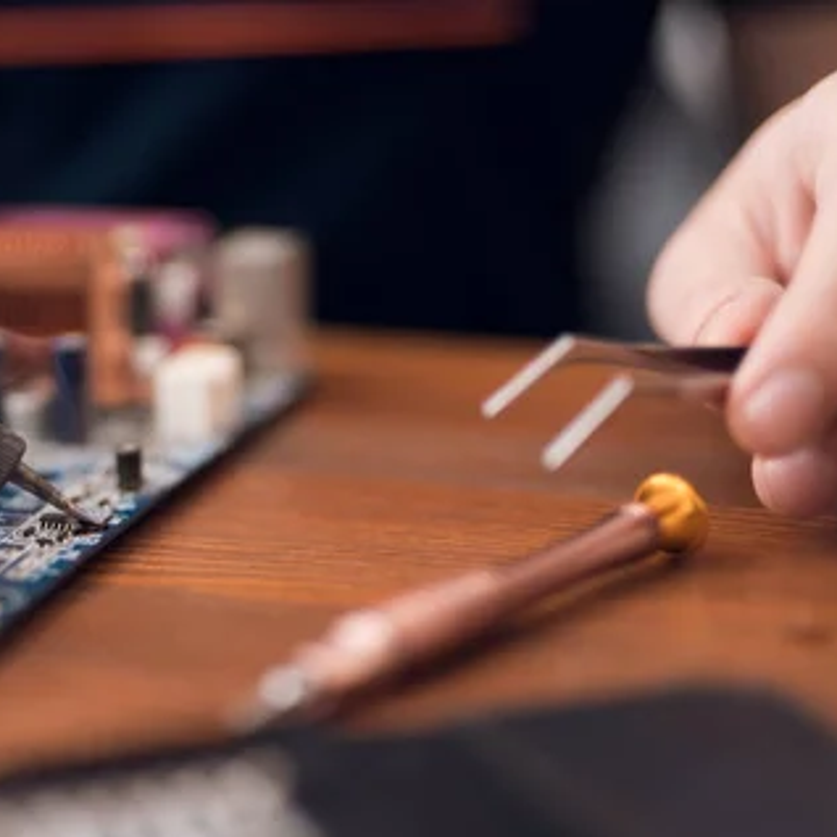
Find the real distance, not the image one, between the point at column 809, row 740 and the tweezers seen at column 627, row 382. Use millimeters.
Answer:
79 millimetres
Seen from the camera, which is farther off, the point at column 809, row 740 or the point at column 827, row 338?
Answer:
The point at column 827, row 338
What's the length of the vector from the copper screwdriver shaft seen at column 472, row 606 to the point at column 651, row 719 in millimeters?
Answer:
33 millimetres
